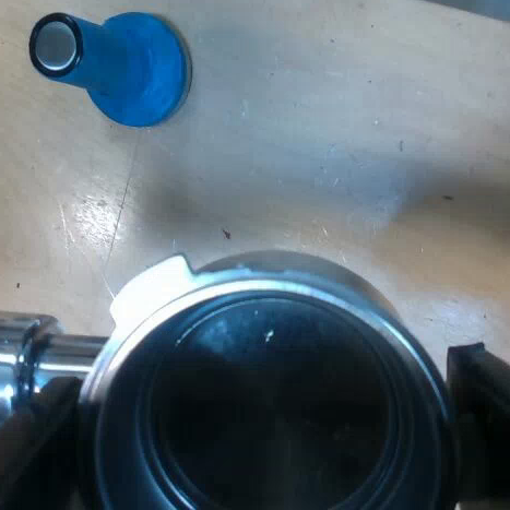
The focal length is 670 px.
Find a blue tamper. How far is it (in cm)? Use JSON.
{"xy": [131, 62], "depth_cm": 28.3}
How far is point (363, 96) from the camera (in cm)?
28.6
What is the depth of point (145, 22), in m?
0.298
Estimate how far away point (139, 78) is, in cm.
29.0
